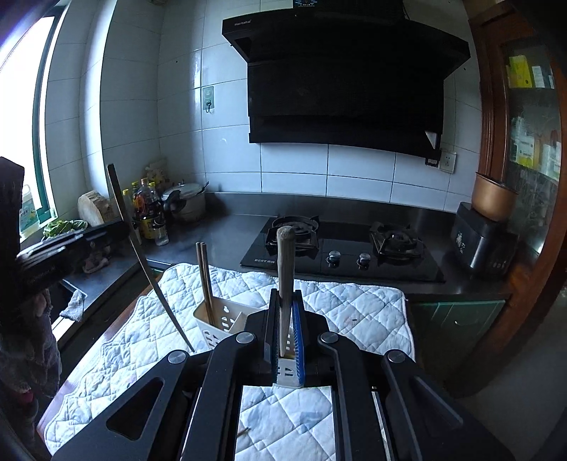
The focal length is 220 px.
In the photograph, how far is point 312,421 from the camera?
0.28m

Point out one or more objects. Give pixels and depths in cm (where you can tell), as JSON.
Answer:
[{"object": "pot", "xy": [186, 200], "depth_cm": 97.2}, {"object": "two-burner stove", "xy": [340, 248]}, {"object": "white holder", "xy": [222, 325]}]

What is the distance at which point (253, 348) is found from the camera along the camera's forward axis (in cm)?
7.7

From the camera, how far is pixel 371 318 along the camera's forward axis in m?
0.48

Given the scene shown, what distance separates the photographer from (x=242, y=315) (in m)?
0.36

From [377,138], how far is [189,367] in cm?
99.7

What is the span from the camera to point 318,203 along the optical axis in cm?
105.2

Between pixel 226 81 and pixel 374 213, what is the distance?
39.65 inches

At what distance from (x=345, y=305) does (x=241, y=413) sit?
36.5cm

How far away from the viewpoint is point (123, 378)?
0.994 feet

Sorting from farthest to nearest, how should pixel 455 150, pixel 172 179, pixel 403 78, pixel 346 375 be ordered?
pixel 172 179 > pixel 455 150 > pixel 403 78 > pixel 346 375

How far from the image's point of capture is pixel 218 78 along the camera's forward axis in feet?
2.80

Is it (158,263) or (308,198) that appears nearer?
(158,263)

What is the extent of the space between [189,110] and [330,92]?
2.470 ft

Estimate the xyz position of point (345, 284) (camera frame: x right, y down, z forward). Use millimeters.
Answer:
(181, 125, 605)

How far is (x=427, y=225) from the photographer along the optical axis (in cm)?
95.5

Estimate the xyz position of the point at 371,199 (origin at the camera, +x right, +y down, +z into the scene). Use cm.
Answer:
(44.3, -20.9, 100.7)

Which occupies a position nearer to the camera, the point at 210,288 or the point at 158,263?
the point at 210,288
